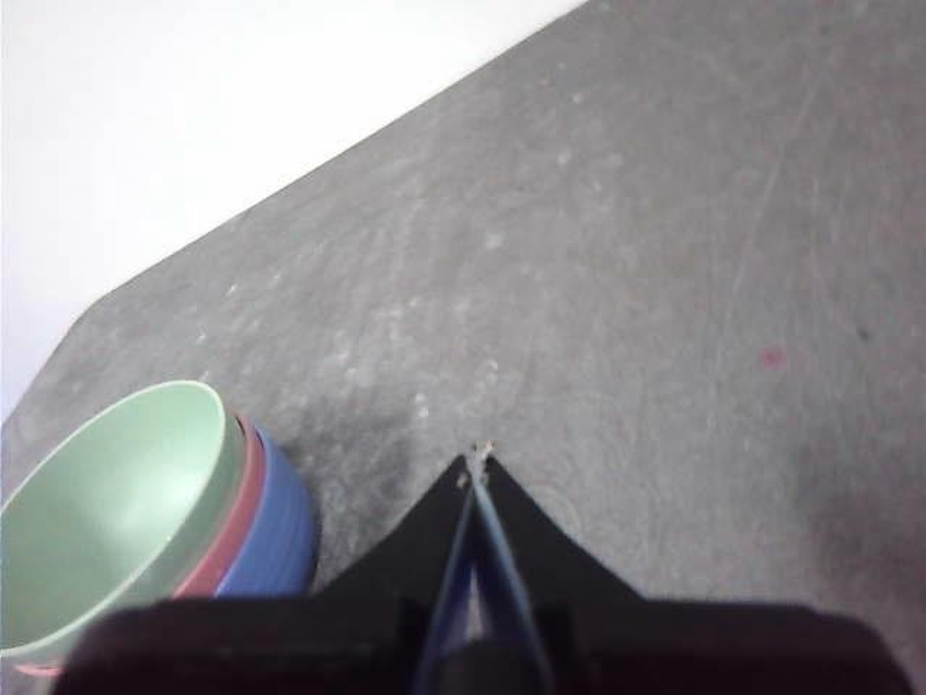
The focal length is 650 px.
The gripper is lined up with the green bowl seen at 113,517 once it moves 21cm left and 16cm down.
Your fingertips get to the blue bowl seen at 271,565 if you move the hand 10cm left, 14cm down and 14cm forward.
In the pointing direction, the distance still to close between the jaws and the green bowl seen at 113,517 is 20cm.
